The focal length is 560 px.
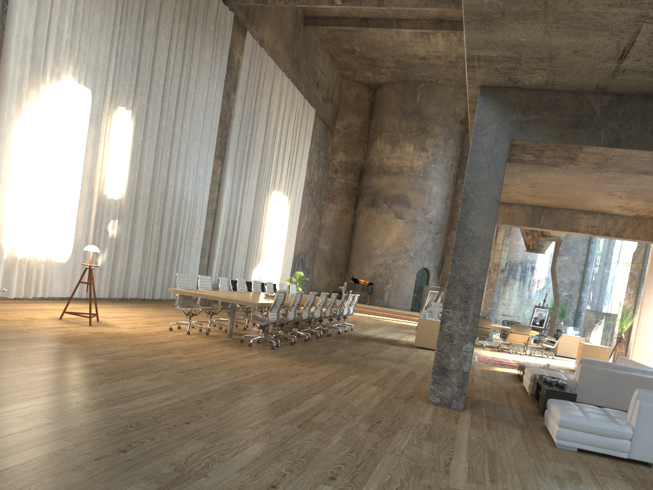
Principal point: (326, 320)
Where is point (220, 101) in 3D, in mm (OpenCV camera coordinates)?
(-3193, -6585, 16855)

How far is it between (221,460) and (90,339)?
189 inches

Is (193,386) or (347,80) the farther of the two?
(347,80)

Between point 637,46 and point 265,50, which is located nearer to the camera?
point 637,46

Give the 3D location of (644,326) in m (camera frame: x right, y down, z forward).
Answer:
(7.50, 0.15, 13.22)

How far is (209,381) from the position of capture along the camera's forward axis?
6.24m

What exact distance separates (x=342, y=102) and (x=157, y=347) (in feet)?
79.1

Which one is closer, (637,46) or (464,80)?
(637,46)

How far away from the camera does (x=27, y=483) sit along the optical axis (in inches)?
118

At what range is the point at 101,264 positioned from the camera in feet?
42.2

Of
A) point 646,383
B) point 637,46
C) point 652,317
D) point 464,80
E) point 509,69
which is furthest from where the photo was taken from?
point 464,80

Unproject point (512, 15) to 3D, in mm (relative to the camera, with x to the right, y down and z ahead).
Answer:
(1631, -2677, 4918)

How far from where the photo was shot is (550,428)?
20.0 ft

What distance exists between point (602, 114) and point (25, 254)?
9891 mm

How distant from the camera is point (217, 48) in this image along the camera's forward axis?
1612 centimetres

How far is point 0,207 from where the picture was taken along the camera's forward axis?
393 inches

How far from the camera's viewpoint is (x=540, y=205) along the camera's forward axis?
13480 mm

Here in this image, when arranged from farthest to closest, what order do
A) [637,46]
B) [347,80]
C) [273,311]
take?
[347,80] > [273,311] > [637,46]

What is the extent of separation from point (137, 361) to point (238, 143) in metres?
13.3

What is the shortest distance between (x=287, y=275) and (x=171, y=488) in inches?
878

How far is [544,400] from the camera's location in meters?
7.20

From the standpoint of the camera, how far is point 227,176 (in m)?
18.0

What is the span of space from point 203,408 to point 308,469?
61.7 inches
